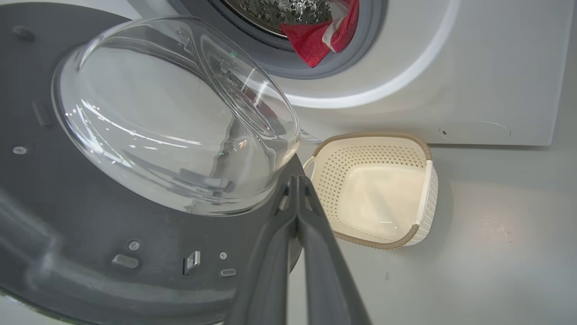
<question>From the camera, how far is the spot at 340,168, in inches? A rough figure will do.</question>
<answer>22in</answer>
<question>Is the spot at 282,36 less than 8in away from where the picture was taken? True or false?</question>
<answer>false</answer>
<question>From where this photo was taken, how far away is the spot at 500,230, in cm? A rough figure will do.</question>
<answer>39cm</answer>
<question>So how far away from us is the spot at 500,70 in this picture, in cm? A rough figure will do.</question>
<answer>26cm</answer>
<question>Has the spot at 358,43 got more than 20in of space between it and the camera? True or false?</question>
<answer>false</answer>
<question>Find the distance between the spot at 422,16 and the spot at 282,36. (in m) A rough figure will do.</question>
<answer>0.24m</answer>
